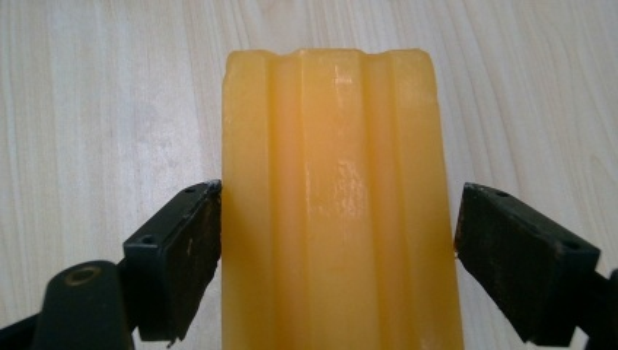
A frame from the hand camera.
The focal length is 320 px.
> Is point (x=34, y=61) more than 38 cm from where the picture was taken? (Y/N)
N
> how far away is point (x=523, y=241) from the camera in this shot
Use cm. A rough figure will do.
~7 cm
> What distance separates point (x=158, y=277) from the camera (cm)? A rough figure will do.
~6 cm
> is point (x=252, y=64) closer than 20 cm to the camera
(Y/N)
Y
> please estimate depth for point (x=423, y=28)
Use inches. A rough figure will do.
~8 in
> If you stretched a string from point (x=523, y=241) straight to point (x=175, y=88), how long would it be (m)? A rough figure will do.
~0.19 m
